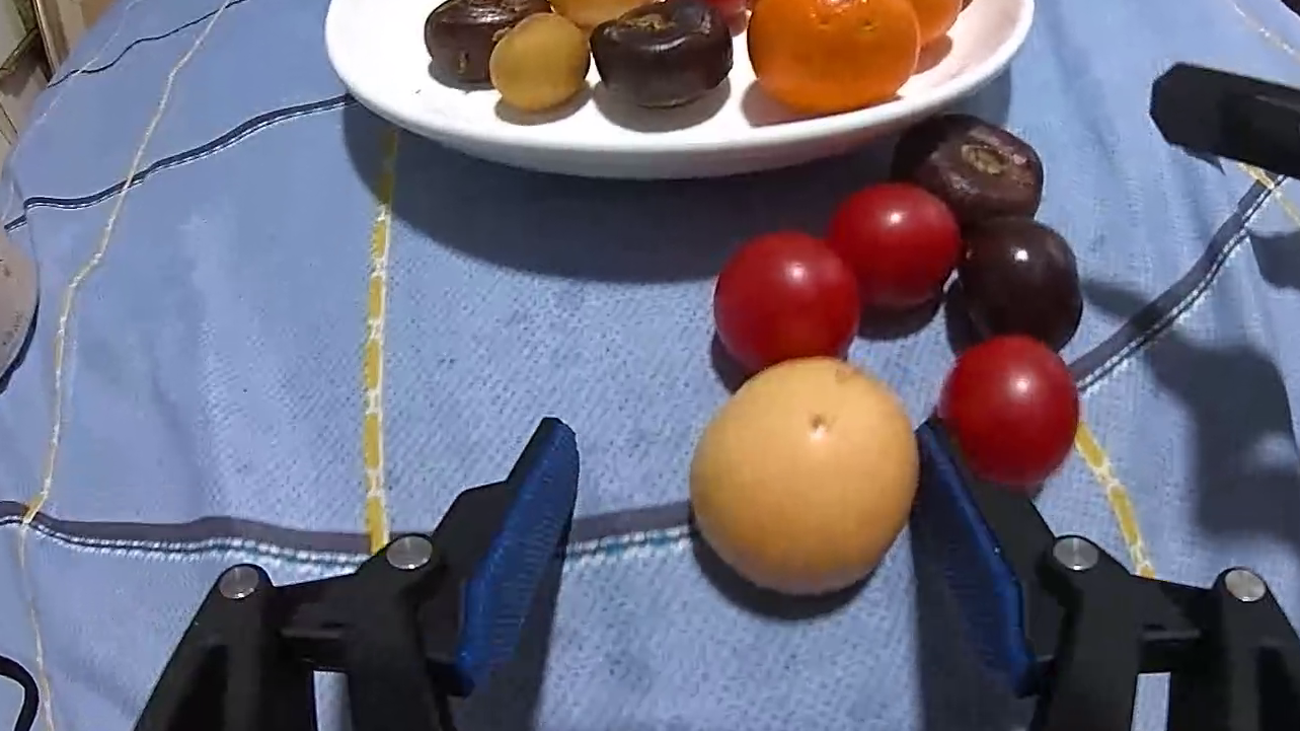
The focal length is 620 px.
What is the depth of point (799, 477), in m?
0.088
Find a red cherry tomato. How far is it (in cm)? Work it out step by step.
Position in the image: (786, 295)
Edges: (714, 312), (856, 284)
Apparent size = sqrt((856 - 714)^2 + (312 - 284)^2) = 145 px
Physical size: about 2.8 cm
Depth = focal length * physical size / apparent size = 620 * 2.8 / 145 = 12.0 cm
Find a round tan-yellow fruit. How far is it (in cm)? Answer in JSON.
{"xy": [803, 478], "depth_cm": 8.8}
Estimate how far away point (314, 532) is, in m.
0.105
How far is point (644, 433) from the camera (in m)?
0.127
